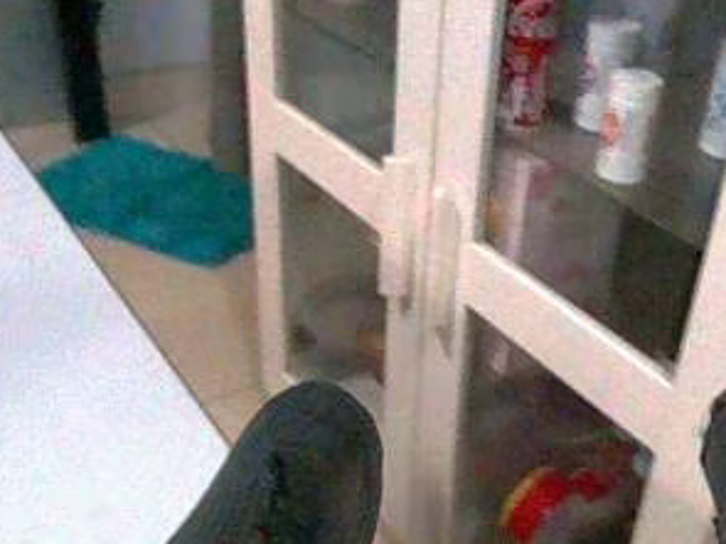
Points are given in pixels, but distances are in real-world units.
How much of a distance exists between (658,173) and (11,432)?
1.828ft

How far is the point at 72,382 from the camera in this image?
0.296 m

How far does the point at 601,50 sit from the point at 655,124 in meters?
0.074

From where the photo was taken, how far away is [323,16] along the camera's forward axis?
100.6 cm

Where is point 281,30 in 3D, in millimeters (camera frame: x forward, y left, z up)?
(1043, 80, 242)

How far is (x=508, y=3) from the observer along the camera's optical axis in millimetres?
771

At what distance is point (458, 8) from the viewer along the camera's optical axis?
794mm

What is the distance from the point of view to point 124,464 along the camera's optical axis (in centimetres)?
26.5

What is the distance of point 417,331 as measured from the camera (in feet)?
3.119

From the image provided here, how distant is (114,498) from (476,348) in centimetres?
66.7

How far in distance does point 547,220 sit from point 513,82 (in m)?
0.114

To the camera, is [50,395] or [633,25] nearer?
[50,395]

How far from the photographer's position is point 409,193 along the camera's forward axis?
90.1 cm

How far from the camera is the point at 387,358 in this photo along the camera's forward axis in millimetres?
1004

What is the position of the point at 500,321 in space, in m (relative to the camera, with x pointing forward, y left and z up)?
(0.847, -0.118, -0.042)

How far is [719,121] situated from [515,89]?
0.572 feet

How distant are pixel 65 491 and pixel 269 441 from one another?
0.188 meters

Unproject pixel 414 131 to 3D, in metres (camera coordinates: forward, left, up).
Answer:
(0.879, -0.046, 0.121)

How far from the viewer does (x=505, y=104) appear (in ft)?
2.639
